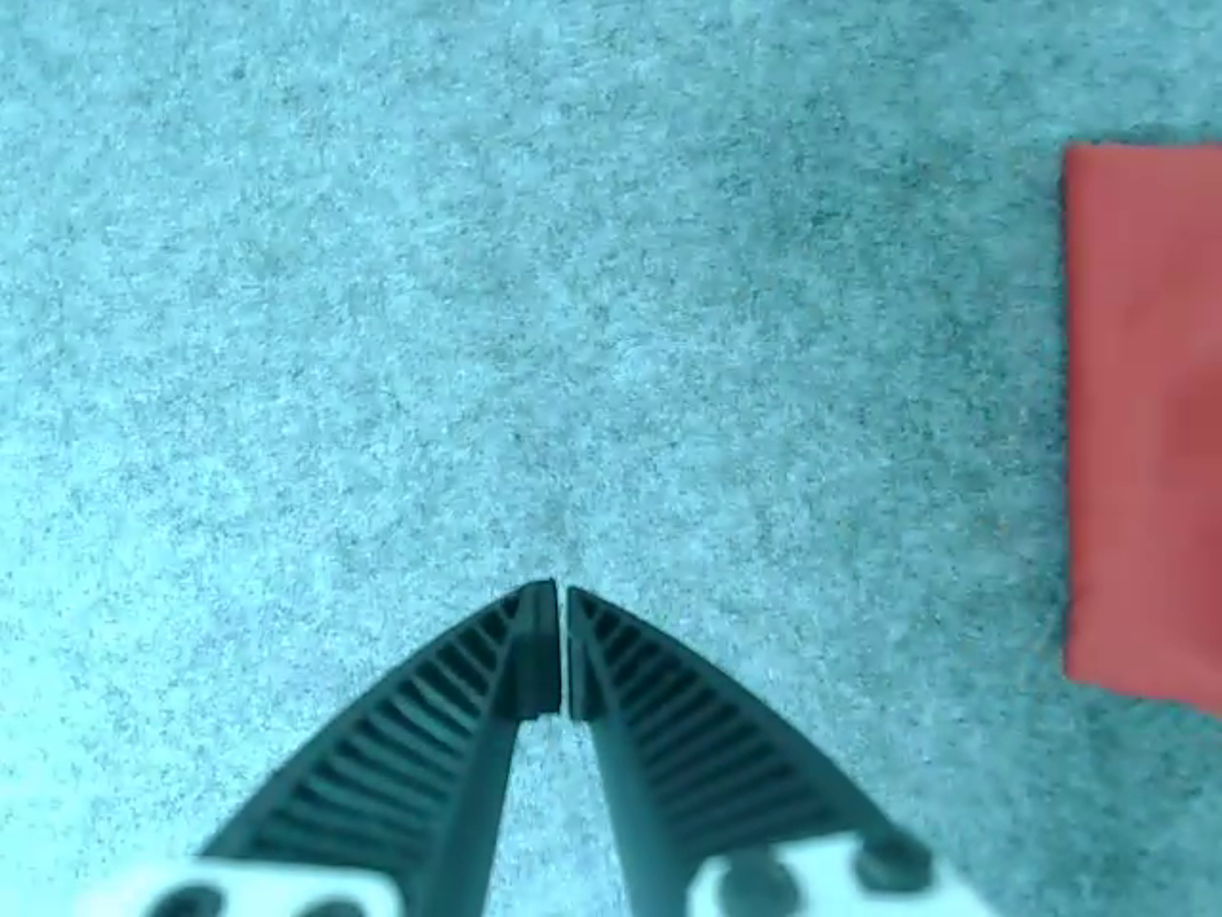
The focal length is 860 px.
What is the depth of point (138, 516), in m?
0.296
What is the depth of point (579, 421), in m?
0.273
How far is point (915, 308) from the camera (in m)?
0.257
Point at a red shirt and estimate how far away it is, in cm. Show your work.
Pixel: (1146, 400)
Edge pixels: (1141, 146), (1141, 696)
Size in the image = 696 - 146 = 550 px
Real size ≈ 15.7 cm
Depth = focal length * real size / size in the image = 860 * 15.7 / 550 = 24.5 cm
